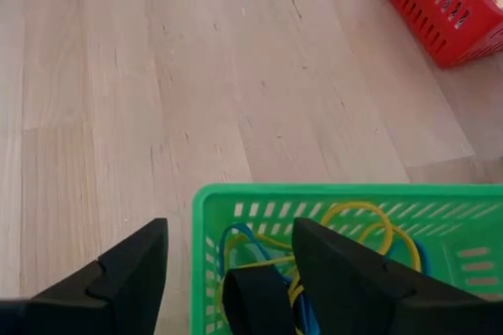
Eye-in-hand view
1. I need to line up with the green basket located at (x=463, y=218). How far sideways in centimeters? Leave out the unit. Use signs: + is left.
-11.2
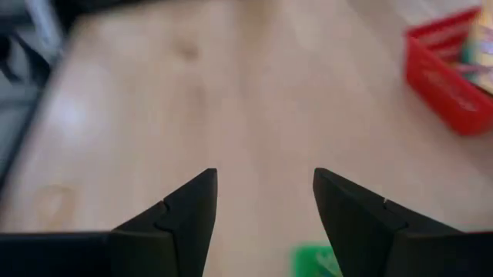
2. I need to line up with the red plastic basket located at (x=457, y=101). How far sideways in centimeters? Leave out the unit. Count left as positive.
-17.6
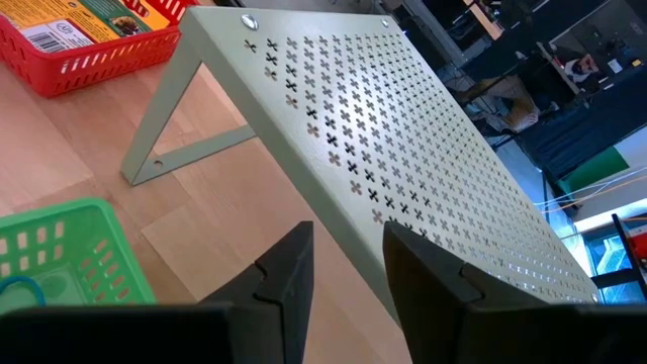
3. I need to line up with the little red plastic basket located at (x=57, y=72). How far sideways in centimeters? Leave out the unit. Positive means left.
18.3
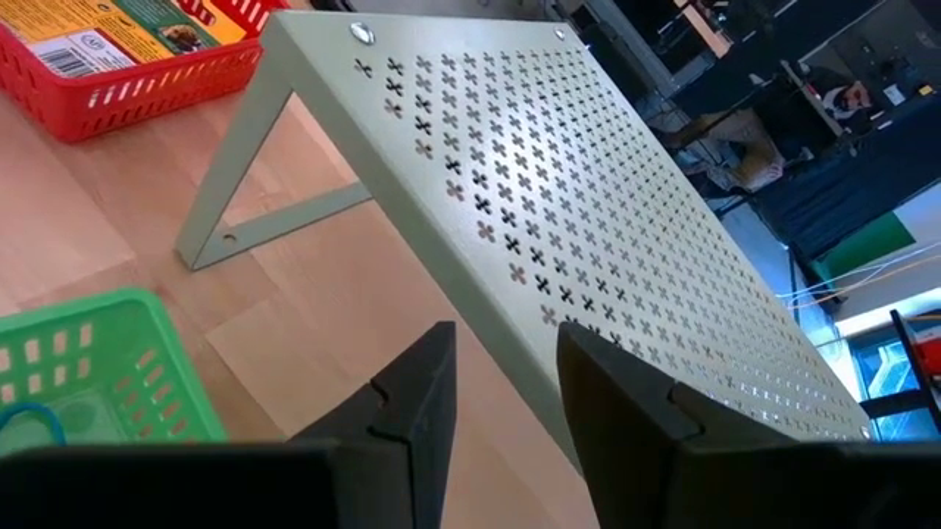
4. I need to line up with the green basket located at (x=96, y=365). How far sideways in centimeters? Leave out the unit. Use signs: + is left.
15.3
